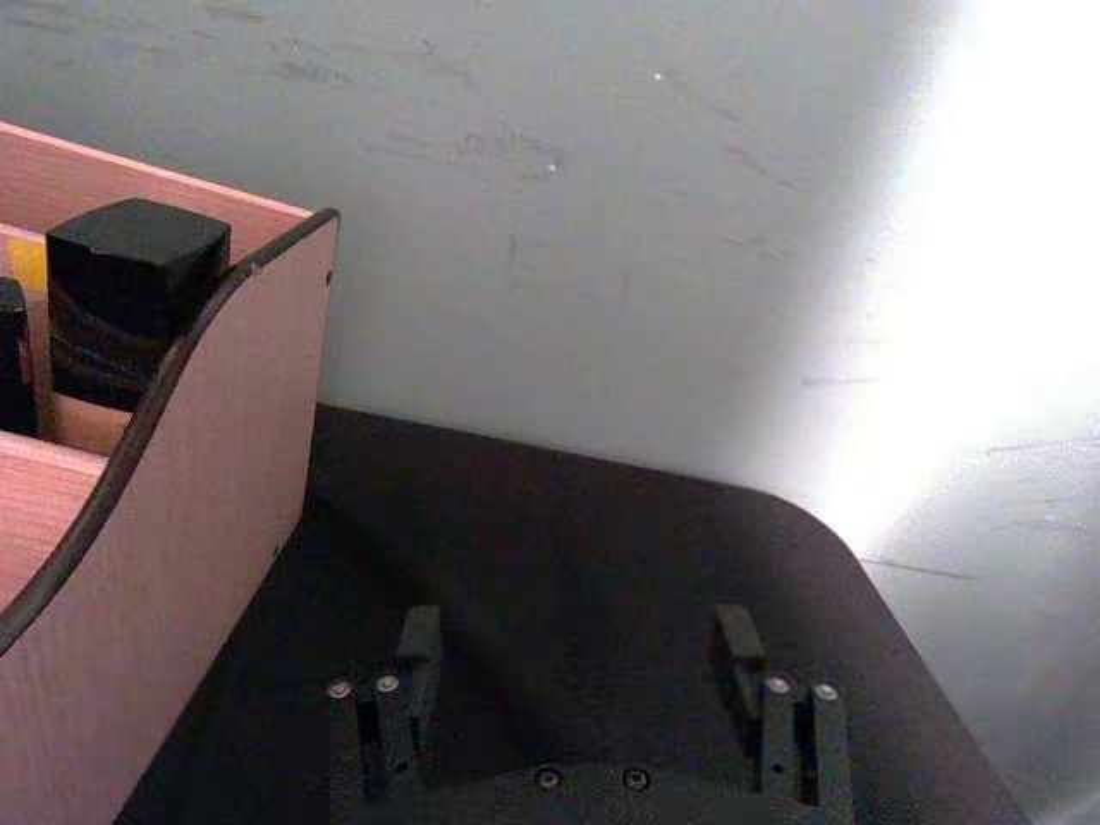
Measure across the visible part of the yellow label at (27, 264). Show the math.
Real span ≈ 1.4 cm
Opposite edges: (26, 240), (29, 292)
Apparent span = √((29 − 26)² + (292 − 240)²) = 52 px
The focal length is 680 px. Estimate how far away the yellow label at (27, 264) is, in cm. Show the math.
Distance = focal length × real span / apparent span = 680 × 1.4 / 52 = 18.3 cm
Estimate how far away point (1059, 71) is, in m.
0.32
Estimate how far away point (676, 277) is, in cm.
35.7
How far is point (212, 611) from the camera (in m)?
0.21
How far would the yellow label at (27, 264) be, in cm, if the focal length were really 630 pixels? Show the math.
Distance = focal length × real span / apparent span = 630 × 1.4 / 52 = 17.0 cm
